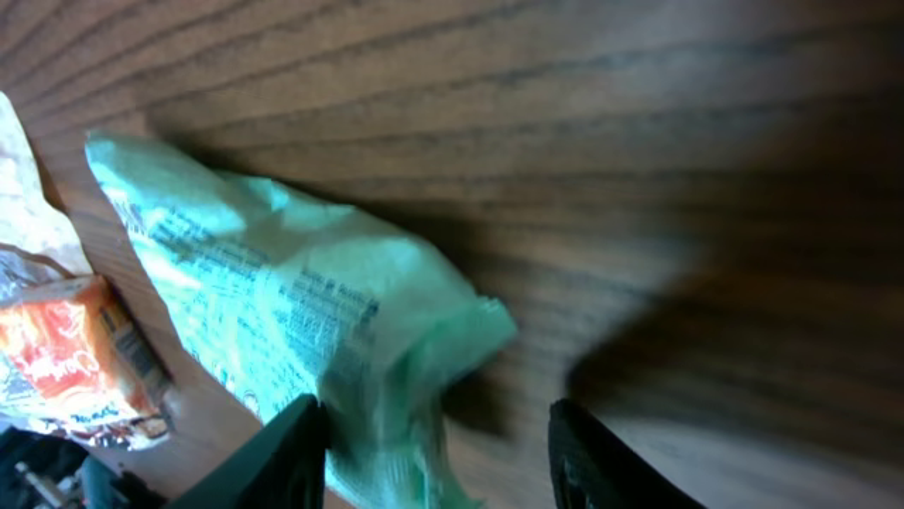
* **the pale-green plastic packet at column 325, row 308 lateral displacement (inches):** left: 0.9
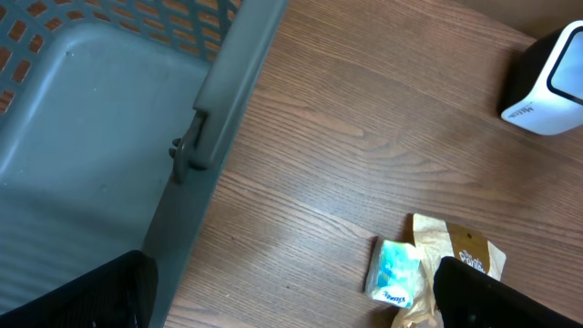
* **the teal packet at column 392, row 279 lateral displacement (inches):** right: 4.7
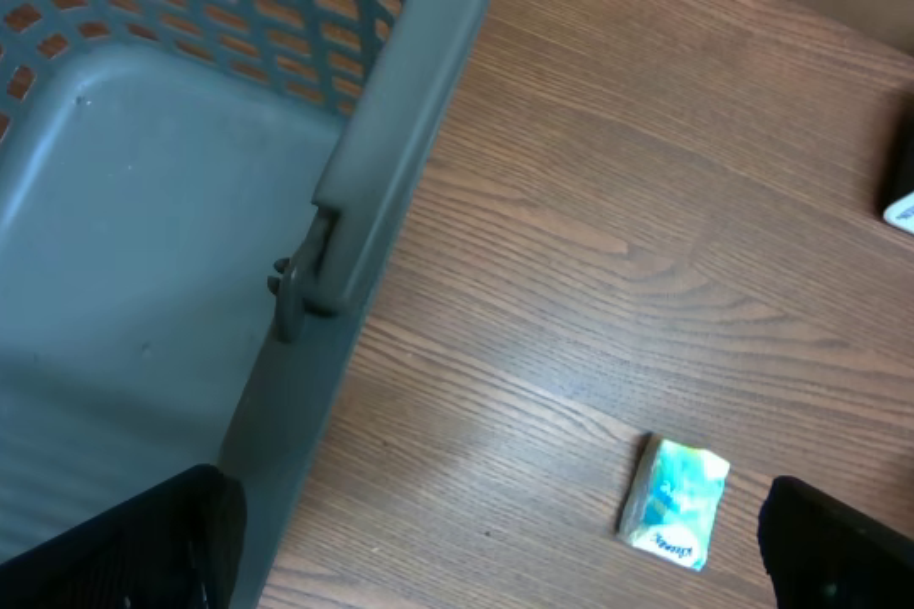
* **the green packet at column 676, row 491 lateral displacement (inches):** right: 4.6
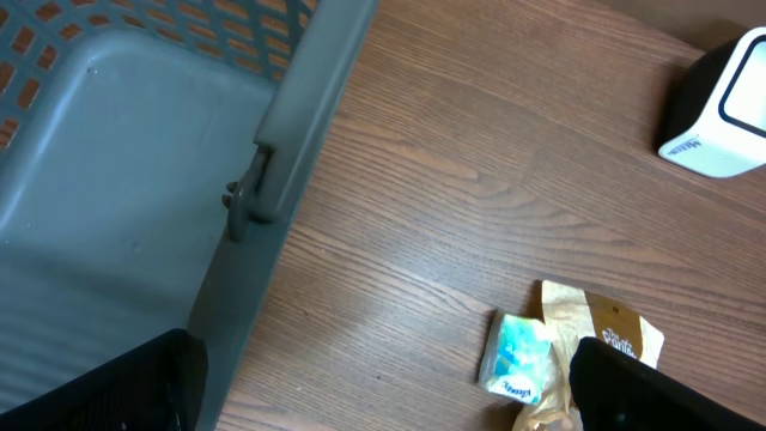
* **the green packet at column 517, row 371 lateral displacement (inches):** right: 4.7
